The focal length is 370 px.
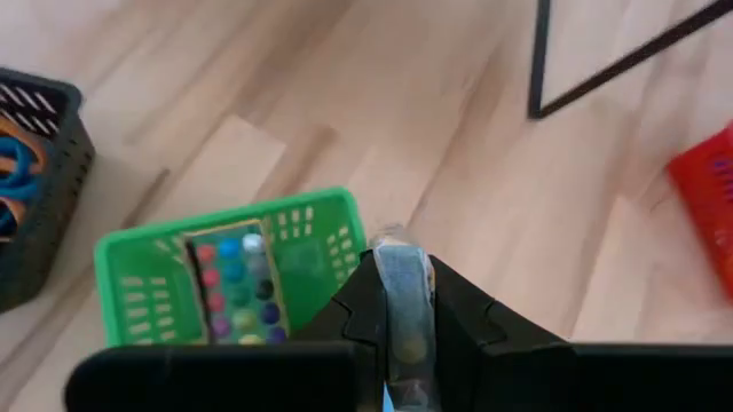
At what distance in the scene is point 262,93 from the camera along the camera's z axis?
25.0 centimetres

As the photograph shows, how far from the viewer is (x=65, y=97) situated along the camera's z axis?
0.171m

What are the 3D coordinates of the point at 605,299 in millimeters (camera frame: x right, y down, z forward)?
(172, 66, 269)

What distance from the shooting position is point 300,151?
0.808 feet

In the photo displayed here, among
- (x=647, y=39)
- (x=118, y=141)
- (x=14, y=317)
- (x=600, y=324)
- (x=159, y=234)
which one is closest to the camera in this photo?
(x=159, y=234)

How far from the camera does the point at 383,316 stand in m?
0.072

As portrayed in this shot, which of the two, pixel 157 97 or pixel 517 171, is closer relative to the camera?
pixel 157 97

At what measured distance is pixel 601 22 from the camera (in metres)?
0.337

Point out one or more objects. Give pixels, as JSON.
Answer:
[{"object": "green basket", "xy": [309, 229]}]

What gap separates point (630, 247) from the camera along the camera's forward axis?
285 mm

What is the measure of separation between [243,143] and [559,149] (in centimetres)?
23.8

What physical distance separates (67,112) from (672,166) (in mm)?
422

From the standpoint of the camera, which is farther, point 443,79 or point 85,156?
point 443,79

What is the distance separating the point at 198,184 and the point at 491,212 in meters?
0.198

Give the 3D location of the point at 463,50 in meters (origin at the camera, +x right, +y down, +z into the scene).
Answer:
(0.075, -0.127, 0.295)

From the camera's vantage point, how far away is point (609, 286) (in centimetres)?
27.2

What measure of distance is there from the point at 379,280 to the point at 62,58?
263 mm

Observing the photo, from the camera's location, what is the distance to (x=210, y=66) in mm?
246
